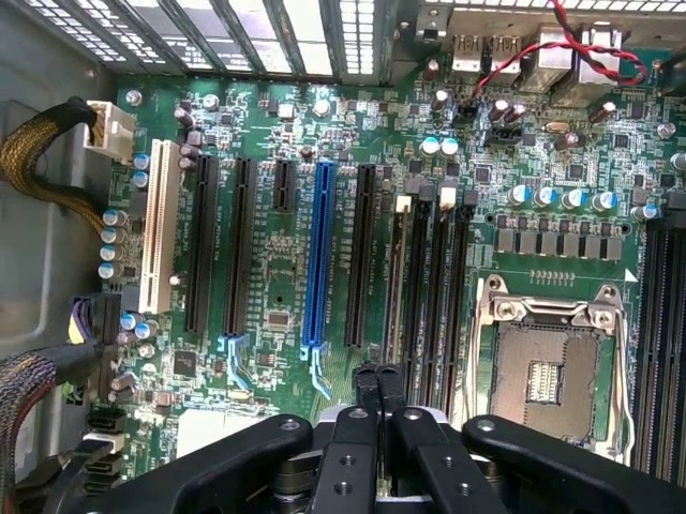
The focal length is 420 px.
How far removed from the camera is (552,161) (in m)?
0.209

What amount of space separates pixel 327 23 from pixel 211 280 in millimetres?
132

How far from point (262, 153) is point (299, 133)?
0.022 metres

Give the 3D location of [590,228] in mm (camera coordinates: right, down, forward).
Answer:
(122, -16, 206)

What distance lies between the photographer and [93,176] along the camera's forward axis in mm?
217

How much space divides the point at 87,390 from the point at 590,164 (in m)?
0.268

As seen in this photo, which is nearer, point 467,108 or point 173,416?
point 467,108

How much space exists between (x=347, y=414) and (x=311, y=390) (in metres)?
0.107

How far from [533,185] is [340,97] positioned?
4.20 inches

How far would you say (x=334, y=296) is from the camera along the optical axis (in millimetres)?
215

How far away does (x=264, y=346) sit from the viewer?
217 millimetres

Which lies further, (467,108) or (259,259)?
(259,259)

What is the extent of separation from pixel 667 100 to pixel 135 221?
0.904ft

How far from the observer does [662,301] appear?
0.670 ft

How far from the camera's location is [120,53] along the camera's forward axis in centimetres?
19.8

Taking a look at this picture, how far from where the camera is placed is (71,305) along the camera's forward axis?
197mm

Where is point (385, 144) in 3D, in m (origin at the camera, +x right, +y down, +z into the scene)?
(0.022, -0.060, 0.214)

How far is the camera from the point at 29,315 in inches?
7.33

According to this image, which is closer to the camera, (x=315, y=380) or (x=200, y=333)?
(x=315, y=380)

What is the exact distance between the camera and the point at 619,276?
20.6 centimetres

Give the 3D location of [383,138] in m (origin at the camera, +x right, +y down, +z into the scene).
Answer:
(0.021, -0.063, 0.214)
